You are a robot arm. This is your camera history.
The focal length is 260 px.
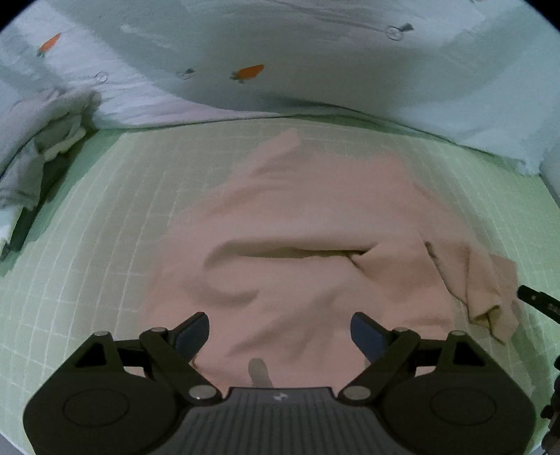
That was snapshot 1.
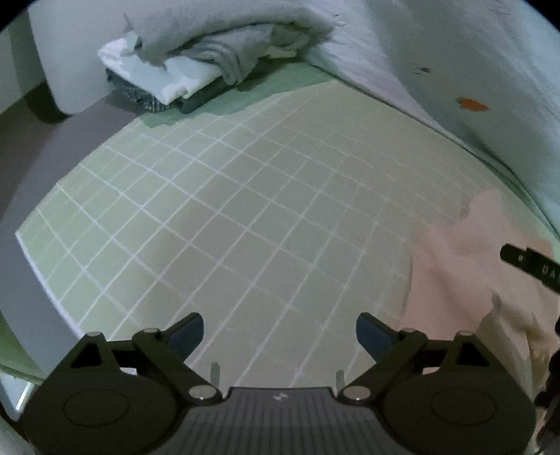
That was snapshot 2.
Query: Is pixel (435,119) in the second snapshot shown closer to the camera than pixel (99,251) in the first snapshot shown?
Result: No.
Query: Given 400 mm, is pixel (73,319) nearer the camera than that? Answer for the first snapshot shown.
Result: Yes.
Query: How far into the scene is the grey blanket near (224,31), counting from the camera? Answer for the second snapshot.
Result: 267 mm.
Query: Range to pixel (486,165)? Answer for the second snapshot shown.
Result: 410 mm.
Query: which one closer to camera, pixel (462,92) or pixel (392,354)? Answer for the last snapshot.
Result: Pixel (392,354).
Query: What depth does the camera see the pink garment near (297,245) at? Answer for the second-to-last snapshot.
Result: 301 mm.
